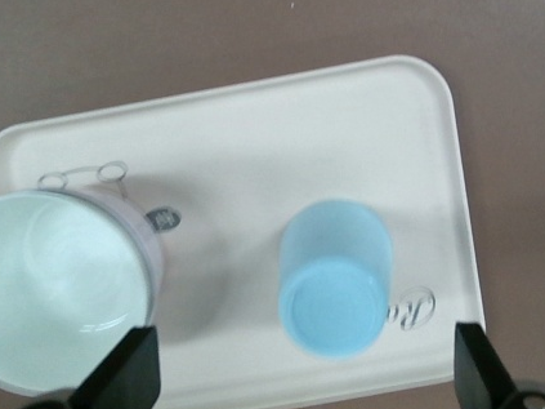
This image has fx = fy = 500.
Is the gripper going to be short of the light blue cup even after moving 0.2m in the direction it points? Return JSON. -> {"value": false}
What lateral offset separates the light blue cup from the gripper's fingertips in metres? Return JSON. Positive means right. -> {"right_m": 0.009}
